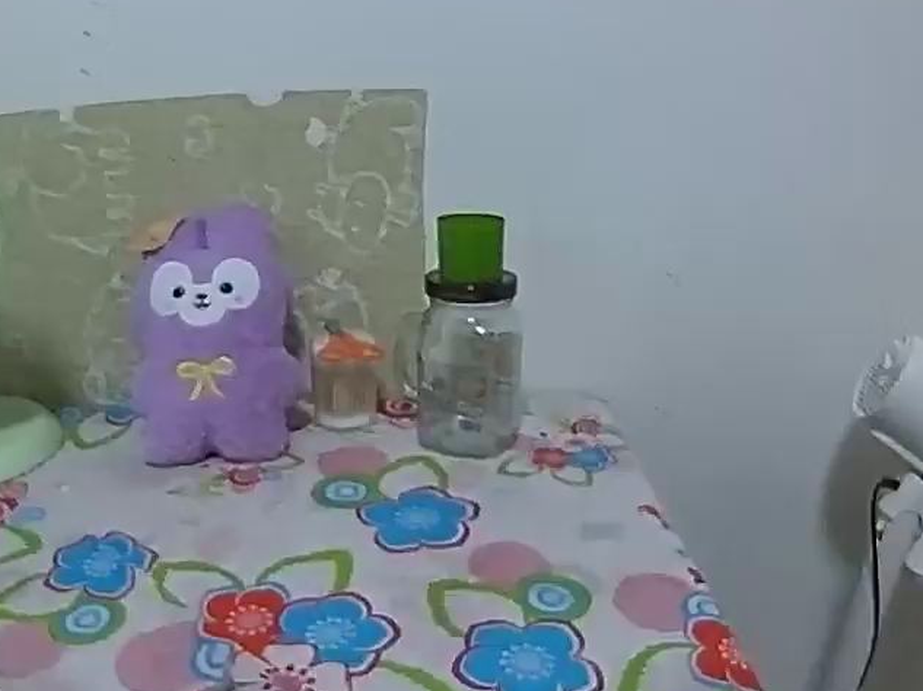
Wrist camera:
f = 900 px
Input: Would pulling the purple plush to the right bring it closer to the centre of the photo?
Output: yes
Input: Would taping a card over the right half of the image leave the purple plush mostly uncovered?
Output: yes
